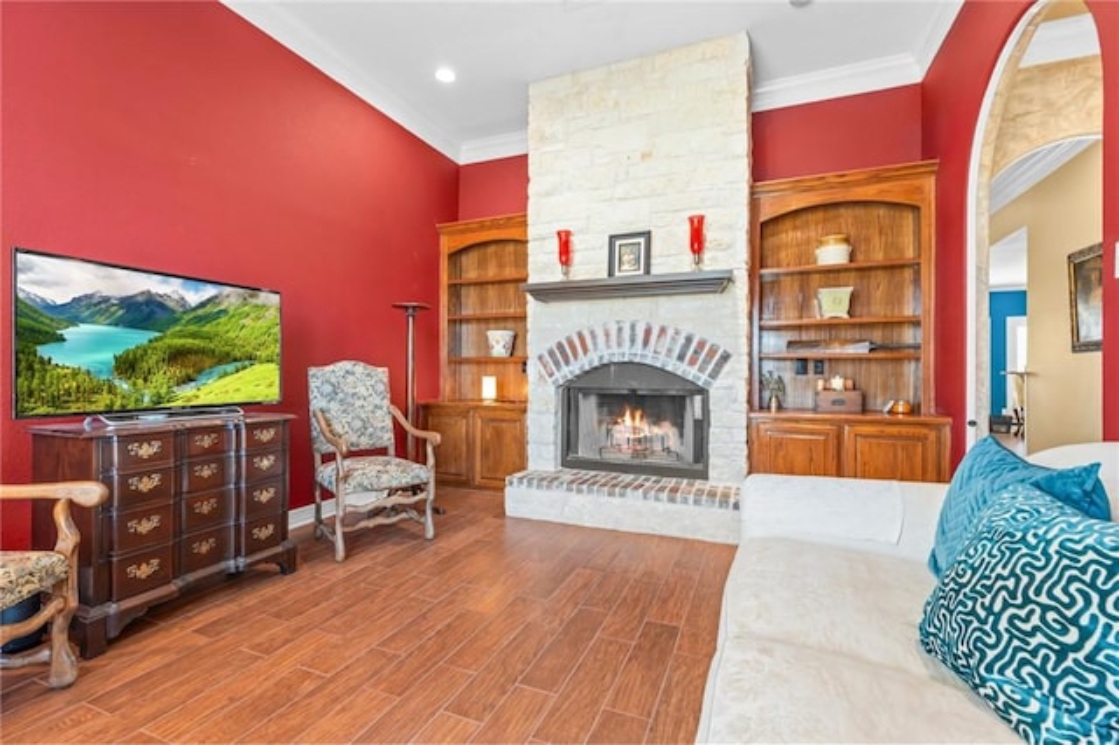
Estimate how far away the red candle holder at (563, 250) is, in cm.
369.3
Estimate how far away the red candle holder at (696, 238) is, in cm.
331.6
